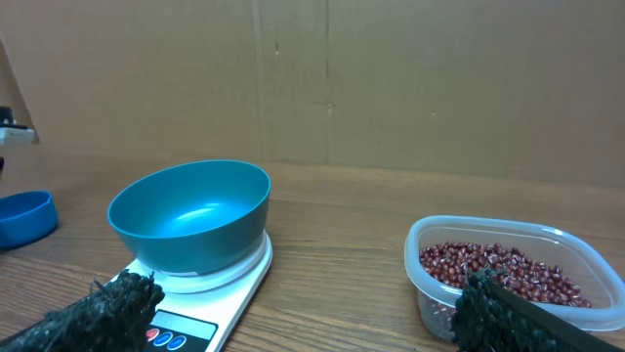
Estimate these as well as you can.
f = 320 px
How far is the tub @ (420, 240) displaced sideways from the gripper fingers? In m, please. Best guess: 0.109 metres to the right.
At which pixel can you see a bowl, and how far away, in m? (190, 212), 0.410 metres
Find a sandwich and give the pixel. I don't see the sandwich anywhere in the frame.
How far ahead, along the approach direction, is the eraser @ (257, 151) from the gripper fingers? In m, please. No eraser in view, so I can't say.
